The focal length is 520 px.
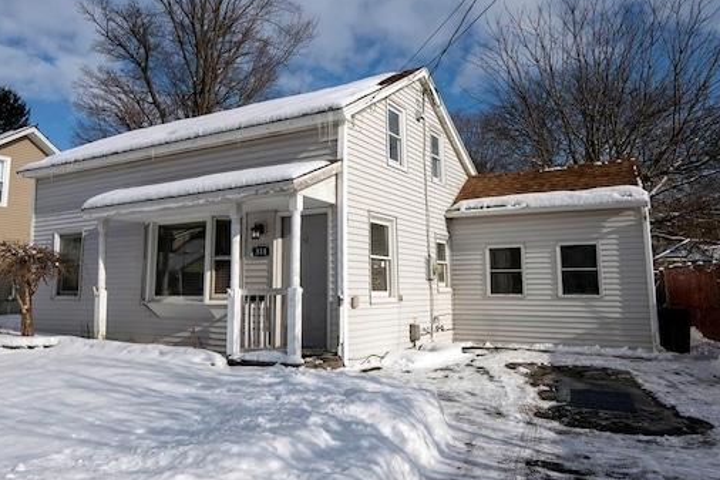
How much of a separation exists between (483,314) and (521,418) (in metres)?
6.45

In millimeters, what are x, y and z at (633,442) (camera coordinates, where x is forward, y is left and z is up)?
(4982, -2537, -1874)

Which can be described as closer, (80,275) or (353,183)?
(353,183)

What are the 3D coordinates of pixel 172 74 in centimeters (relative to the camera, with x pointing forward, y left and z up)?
(2405, 897, 790)

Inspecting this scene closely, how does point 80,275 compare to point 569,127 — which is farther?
point 569,127

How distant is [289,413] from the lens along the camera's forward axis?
15.6 feet

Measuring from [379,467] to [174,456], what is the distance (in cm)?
146

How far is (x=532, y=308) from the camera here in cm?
1159

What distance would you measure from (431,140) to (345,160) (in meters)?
4.53

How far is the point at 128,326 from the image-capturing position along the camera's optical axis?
33.5 ft

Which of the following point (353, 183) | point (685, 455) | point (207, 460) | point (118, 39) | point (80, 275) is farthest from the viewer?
point (118, 39)

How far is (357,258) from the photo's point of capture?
8795 millimetres

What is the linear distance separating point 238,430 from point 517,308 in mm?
8748

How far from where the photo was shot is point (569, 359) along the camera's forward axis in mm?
9765

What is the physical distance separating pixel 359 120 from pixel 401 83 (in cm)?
194

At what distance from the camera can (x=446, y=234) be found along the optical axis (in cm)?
1238

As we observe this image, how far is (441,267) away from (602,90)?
12368 mm

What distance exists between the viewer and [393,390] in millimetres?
5809

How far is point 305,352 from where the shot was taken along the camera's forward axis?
832 centimetres

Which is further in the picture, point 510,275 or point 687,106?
point 687,106

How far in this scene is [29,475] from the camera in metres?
3.21

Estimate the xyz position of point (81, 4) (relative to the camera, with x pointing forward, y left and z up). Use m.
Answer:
(21.58, 12.11, 10.21)

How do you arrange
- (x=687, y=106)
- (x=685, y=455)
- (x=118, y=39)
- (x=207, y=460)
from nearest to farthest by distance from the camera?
(x=207, y=460), (x=685, y=455), (x=687, y=106), (x=118, y=39)
